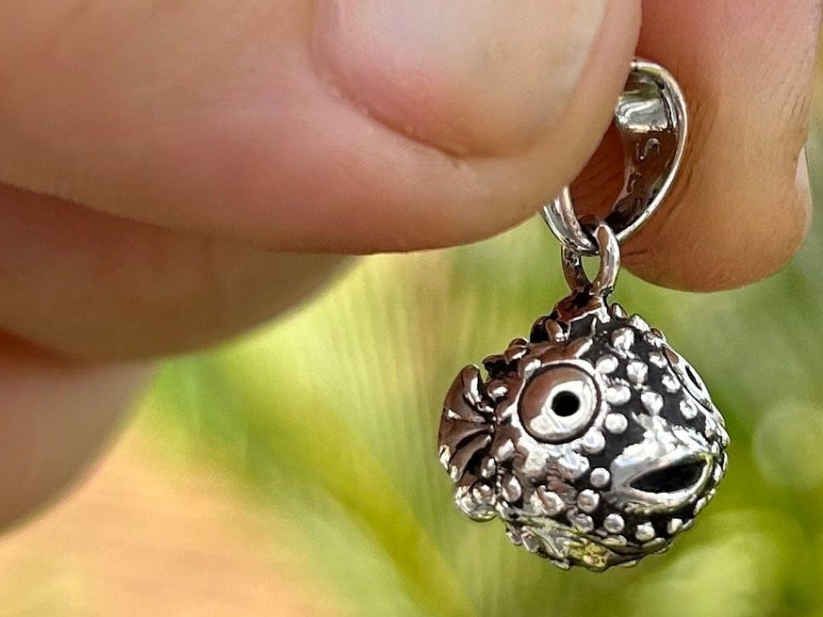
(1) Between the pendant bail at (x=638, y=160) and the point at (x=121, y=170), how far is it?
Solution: 2.8 cm.
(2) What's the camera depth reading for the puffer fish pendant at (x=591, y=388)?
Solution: 10.9 cm.
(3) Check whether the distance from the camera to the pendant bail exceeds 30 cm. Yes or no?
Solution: No.
